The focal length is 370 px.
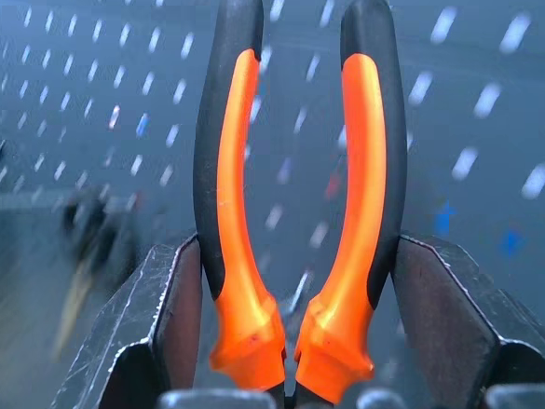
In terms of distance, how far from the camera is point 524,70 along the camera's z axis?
0.12 metres

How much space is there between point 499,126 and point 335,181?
0.204ft

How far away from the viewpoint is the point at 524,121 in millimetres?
127

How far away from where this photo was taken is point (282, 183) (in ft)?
0.55

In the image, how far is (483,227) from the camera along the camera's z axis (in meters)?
0.14

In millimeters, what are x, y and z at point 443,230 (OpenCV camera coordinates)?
(65, 10, 140)

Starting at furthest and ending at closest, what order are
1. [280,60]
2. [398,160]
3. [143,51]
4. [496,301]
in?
[143,51]
[280,60]
[398,160]
[496,301]

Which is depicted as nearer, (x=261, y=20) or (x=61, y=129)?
(x=261, y=20)

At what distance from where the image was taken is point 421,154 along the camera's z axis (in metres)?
0.14

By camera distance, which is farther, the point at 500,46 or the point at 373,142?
the point at 500,46

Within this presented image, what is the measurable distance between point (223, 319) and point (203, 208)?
0.087 ft

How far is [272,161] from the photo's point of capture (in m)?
0.17

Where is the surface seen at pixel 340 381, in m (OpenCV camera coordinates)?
(0.016, 0.042, 0.088)

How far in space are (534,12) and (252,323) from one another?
0.446ft

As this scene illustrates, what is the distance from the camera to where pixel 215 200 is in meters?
0.09

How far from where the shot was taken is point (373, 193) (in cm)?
8.5

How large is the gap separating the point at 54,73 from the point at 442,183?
0.746 feet

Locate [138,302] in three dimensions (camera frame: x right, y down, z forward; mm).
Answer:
(-24, 18, 66)

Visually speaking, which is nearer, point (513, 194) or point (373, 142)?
point (373, 142)

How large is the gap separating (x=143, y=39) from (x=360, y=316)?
0.17 m

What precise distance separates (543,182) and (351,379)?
0.10 metres

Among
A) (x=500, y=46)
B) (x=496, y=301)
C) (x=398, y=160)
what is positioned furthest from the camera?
(x=500, y=46)

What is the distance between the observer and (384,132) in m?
0.09
